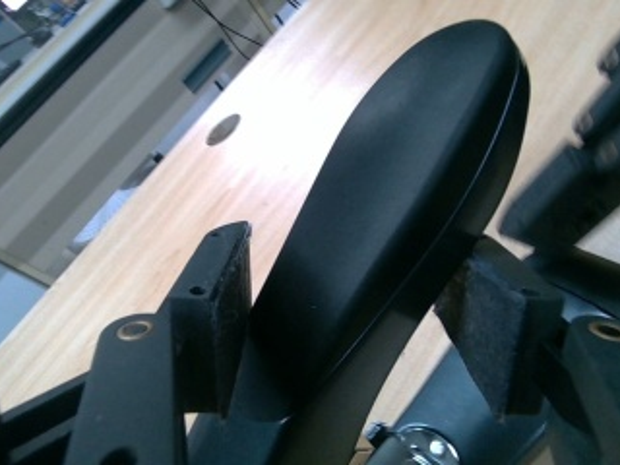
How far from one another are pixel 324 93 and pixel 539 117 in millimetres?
205

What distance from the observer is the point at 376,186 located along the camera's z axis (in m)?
0.08

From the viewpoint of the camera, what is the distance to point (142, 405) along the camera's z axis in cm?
5.1

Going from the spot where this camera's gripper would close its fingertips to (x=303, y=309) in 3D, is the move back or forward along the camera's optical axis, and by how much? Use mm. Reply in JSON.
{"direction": "back", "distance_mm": 28}

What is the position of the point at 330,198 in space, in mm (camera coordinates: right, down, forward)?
(4, -7, 93)

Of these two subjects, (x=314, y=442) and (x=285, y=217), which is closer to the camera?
(x=314, y=442)

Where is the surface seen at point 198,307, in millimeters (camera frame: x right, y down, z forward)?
(-19, 13, 72)

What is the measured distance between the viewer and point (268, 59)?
1.747 ft

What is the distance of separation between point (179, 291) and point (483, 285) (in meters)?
0.06

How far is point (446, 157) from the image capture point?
7.7 centimetres

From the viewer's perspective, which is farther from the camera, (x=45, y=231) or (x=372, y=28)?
(x=45, y=231)

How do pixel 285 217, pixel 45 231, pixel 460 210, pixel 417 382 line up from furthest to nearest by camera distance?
pixel 45 231 > pixel 285 217 > pixel 417 382 > pixel 460 210

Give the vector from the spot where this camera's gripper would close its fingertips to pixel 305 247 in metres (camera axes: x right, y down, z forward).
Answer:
(-0.008, -0.004, -0.021)

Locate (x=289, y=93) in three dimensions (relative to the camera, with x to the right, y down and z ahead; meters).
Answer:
(-0.021, -0.144, 0.436)

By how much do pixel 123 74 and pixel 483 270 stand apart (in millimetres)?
1564

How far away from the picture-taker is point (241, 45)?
1542 mm

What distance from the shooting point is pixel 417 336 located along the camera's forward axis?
0.20 m

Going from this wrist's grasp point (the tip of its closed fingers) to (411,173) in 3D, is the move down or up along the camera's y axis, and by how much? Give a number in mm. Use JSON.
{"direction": "up", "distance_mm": 19}

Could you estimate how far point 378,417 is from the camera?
19.2 centimetres

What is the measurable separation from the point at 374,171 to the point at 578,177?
0.09 m

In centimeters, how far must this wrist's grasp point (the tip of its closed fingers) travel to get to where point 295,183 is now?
22.7

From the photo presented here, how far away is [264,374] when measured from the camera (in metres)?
0.09

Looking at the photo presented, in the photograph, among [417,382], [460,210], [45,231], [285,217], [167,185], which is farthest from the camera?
[45,231]

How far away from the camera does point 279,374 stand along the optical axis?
8.3 cm

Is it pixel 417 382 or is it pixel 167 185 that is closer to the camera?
pixel 417 382

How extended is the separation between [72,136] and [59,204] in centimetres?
22.6

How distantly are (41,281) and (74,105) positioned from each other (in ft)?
1.88
